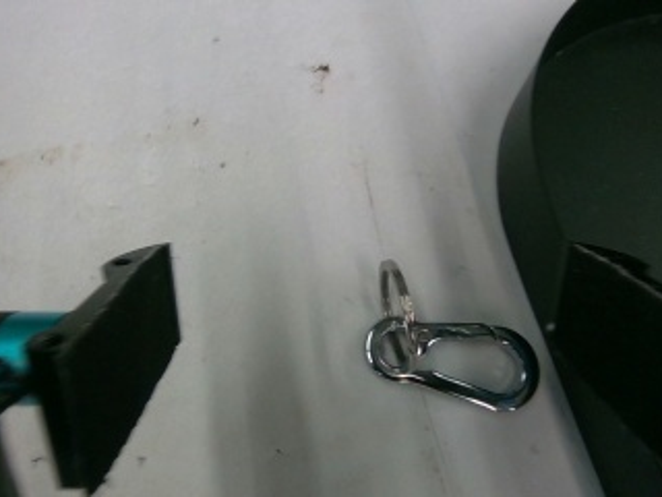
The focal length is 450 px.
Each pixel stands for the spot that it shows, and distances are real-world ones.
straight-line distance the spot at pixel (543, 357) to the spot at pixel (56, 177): 0.17 m.
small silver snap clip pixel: (458, 332)
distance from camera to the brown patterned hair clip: Brown patterned hair clip not visible.
